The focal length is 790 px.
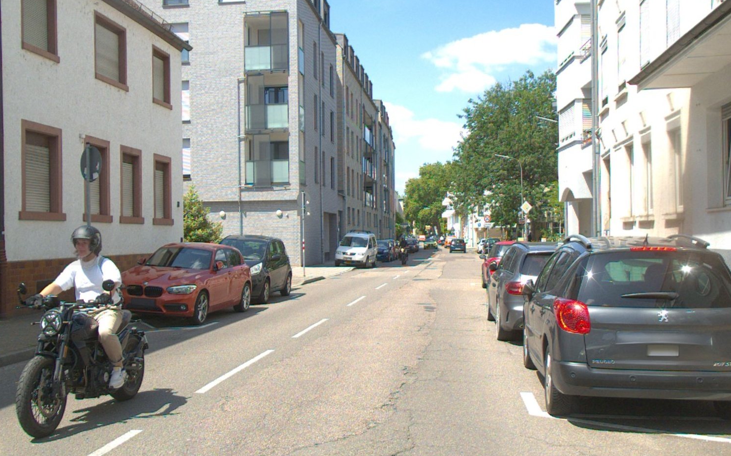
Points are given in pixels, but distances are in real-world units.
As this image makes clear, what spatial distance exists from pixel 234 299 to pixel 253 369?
836 centimetres

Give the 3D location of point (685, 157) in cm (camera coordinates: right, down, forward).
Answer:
(631, -131, 1585)

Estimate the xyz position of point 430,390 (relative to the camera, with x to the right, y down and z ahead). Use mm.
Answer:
(621, 1489, 7635)

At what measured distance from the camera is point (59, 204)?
53.5 ft

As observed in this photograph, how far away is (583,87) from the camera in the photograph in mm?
27265

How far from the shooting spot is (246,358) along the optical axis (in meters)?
9.66

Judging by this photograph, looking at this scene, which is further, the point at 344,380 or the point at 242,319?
the point at 242,319

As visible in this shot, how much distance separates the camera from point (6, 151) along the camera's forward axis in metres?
14.4

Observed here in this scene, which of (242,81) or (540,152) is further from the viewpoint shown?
(540,152)

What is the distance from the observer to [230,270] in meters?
16.4

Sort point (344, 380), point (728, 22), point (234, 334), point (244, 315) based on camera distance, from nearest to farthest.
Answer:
point (344, 380)
point (728, 22)
point (234, 334)
point (244, 315)

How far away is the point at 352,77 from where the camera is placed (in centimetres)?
6269

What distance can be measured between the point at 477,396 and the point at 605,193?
720 inches

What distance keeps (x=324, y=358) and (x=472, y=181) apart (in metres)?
71.9

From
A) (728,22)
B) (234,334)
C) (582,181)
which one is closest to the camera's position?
(728,22)

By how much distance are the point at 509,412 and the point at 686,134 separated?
1096 centimetres

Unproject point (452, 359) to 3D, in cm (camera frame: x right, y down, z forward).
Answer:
(105, 152, 963)

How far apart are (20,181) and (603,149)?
1675 cm

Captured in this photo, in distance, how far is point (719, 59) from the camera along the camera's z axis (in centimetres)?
1275

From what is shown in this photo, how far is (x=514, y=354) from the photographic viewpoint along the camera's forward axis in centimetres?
1040

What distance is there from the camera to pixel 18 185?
1477 cm

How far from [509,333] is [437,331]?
4.12 feet

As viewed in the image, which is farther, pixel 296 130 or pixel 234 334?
pixel 296 130
